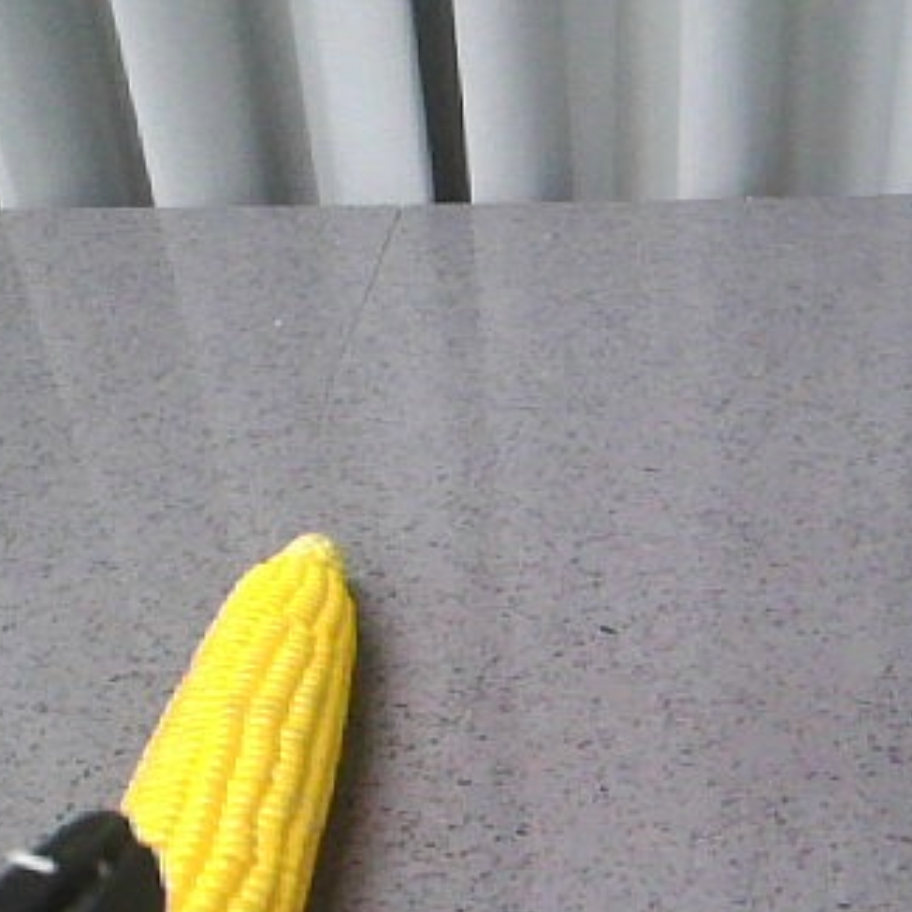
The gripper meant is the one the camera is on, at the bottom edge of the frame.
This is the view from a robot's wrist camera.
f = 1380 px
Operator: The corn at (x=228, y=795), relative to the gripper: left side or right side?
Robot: Left
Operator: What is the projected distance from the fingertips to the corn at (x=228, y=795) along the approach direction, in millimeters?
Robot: 187 millimeters
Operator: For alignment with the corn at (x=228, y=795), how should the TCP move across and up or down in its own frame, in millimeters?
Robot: Left by 87 millimeters, down by 105 millimeters
